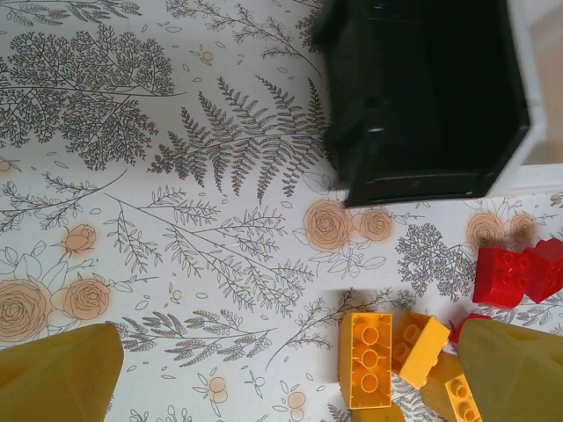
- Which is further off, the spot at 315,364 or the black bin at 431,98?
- the black bin at 431,98
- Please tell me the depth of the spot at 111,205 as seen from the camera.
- around 0.23 m
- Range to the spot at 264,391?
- around 0.24 m
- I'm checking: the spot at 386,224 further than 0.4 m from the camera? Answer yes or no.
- no
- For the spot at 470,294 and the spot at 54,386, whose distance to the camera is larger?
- the spot at 470,294
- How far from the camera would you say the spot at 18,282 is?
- around 0.21 m
